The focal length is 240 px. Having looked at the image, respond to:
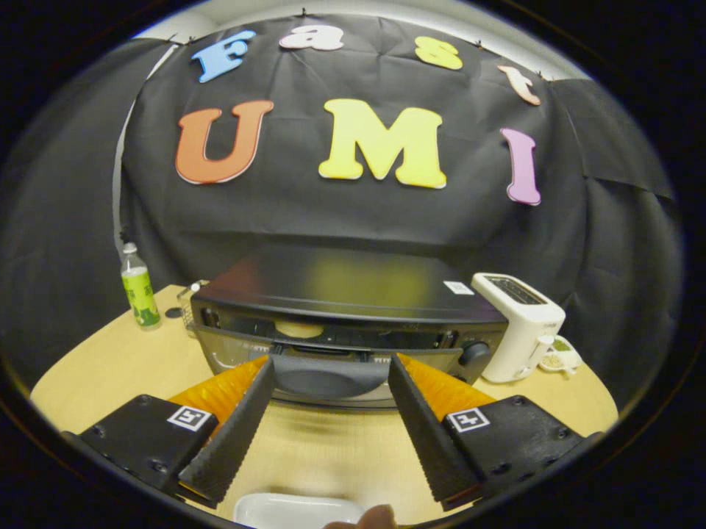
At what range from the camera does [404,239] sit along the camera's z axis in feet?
1.977

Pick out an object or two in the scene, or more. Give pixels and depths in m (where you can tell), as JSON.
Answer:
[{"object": "black toaster oven", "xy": [344, 291], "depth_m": 0.240}, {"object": "white dish", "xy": [297, 510]}, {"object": "green-labelled bottle", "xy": [140, 291], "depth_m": 0.323}, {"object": "small white cup", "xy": [558, 360]}, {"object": "white pop-up toaster", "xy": [521, 323], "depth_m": 0.278}]

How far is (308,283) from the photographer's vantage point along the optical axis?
249 millimetres

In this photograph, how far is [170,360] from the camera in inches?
11.74

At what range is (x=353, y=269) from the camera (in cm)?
30.5

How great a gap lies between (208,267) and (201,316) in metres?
0.463

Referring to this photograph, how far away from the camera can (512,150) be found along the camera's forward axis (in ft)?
1.819

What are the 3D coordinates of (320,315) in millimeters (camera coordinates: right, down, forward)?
(-27, 49, 197)

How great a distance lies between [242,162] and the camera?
1.766 ft

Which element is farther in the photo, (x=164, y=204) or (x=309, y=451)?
(x=164, y=204)

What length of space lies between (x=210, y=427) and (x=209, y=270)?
2.109 ft

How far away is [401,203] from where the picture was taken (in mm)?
591

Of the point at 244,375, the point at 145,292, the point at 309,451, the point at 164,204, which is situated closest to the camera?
the point at 244,375

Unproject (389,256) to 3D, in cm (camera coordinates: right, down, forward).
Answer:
(5.8, -1.6, 38.3)

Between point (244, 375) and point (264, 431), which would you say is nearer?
point (244, 375)

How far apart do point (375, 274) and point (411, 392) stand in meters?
0.205

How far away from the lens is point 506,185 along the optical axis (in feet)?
1.928

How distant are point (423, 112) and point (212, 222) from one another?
0.716 meters
